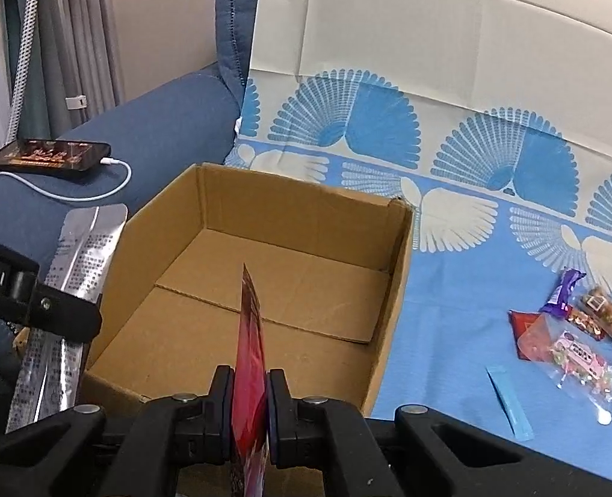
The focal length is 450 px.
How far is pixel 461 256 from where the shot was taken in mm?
641

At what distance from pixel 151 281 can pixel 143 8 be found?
33.68 inches

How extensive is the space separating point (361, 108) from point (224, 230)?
330 mm

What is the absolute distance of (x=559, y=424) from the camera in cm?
40.3

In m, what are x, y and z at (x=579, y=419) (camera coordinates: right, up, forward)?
(0.311, -0.181, 0.408)

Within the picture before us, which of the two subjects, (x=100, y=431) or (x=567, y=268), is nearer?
(x=100, y=431)

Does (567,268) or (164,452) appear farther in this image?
(567,268)

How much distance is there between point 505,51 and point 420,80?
0.531 ft

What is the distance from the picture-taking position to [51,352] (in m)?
0.172

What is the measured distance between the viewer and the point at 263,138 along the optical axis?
79.6 cm

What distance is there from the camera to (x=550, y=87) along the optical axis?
25.63 inches

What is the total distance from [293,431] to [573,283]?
2.052 ft

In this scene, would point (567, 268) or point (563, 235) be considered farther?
point (563, 235)

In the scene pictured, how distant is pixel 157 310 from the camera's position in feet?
1.581

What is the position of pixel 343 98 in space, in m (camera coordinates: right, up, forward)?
(0.068, 0.259, 0.750)

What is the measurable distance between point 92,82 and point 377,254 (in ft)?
2.896

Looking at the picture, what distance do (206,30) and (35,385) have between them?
1017 millimetres

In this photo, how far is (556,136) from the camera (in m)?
0.672

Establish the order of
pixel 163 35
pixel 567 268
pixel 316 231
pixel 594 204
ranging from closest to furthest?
1. pixel 316 231
2. pixel 567 268
3. pixel 594 204
4. pixel 163 35

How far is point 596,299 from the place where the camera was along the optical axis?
0.533 meters

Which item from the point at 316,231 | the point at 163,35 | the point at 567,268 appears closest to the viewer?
the point at 316,231

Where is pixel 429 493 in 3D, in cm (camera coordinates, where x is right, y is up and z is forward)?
(2.3, -4.2, 6.8)

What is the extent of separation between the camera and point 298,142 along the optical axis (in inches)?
30.63
